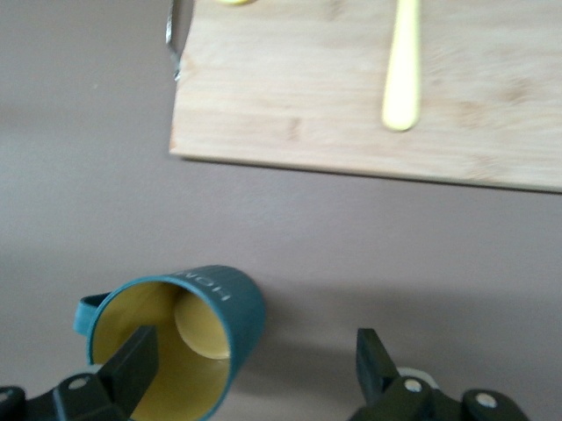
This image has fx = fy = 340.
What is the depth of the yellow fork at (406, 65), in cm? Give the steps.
Real size ≈ 2.2 cm
Edges: (388, 64), (419, 66)
Apparent size = sqrt((419 - 388)^2 + (66 - 64)^2) = 31 px
Distance from the camera = focal length * real size / apparent size = 340 * 2.2 / 31 = 24.1 cm
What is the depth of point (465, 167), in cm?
23.8
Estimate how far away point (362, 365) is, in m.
0.138
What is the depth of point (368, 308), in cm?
25.5
